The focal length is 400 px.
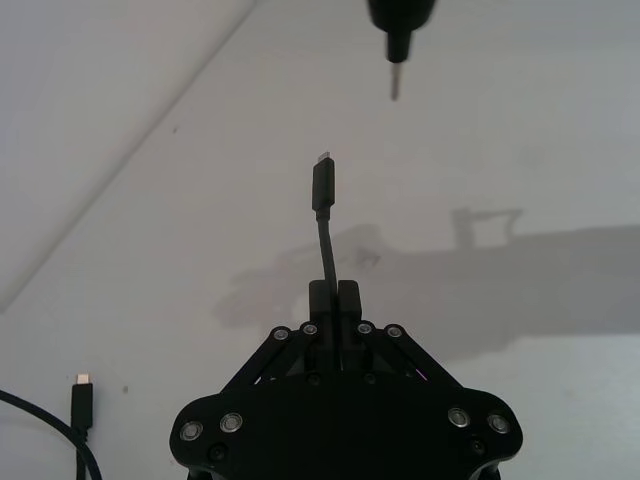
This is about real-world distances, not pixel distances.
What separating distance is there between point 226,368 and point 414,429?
0.199 m

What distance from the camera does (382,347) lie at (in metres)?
0.143

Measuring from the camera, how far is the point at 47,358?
301 mm

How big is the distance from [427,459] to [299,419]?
1.31 inches

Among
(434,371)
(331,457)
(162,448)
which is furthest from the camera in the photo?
(162,448)

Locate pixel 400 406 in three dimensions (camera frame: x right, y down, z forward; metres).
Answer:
(0.022, 0.045, 0.106)

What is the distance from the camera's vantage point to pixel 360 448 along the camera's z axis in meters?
0.097

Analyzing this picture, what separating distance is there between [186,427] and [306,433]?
3.2cm

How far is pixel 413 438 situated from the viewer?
0.099 meters

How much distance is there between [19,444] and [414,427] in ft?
0.972

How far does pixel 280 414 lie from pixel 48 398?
267 mm

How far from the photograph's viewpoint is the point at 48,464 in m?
0.255

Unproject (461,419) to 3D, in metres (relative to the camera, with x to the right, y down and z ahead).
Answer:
(0.038, 0.048, 0.105)

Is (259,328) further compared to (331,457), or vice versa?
(259,328)

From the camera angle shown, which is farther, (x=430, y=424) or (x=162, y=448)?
(x=162, y=448)

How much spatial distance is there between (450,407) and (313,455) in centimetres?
4.0

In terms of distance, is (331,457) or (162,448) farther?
(162,448)

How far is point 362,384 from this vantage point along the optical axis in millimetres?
112

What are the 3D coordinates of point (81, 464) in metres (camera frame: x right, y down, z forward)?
(-0.154, 0.144, 0.252)

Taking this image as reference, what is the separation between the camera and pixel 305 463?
0.310 feet

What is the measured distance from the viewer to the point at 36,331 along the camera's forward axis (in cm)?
31.7

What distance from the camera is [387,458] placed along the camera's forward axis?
9.5 centimetres

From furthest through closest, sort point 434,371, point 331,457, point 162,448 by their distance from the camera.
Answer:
1. point 162,448
2. point 434,371
3. point 331,457
